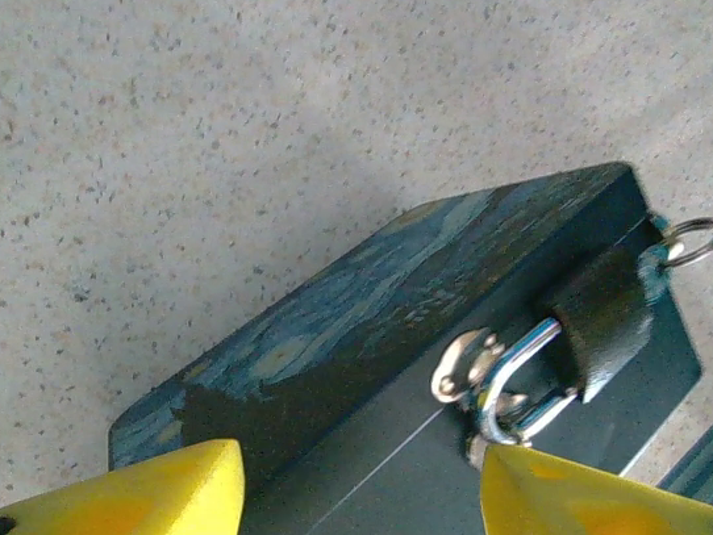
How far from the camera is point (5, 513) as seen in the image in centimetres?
6.4

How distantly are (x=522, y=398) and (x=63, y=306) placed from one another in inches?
6.81

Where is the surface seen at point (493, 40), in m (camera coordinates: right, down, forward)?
(0.078, -0.129, 0.293)

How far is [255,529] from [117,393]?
0.433 feet

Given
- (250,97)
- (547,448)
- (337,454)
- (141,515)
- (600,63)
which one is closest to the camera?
(141,515)

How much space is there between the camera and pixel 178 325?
8.52 inches

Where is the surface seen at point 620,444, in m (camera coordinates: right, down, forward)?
(0.077, 0.052, 0.148)

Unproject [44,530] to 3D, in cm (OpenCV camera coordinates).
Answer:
(-3.8, 3.2, 6.0)

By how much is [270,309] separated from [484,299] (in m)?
0.123

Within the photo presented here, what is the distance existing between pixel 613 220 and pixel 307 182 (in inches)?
5.52

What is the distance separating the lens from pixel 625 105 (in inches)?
13.30

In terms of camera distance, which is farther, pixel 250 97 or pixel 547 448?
pixel 250 97

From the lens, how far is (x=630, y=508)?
67 mm

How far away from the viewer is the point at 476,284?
0.433 ft

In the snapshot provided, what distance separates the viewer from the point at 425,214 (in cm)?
22.9

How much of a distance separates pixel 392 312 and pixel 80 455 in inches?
5.71

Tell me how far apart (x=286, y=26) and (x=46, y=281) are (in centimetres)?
15.3

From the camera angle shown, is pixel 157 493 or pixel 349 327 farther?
pixel 349 327

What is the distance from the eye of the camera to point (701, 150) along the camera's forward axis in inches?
14.60

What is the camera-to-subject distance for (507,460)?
7.9 centimetres

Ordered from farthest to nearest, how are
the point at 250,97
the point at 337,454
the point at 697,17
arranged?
1. the point at 697,17
2. the point at 250,97
3. the point at 337,454

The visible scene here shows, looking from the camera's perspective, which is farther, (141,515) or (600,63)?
(600,63)

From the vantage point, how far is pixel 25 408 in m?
0.192
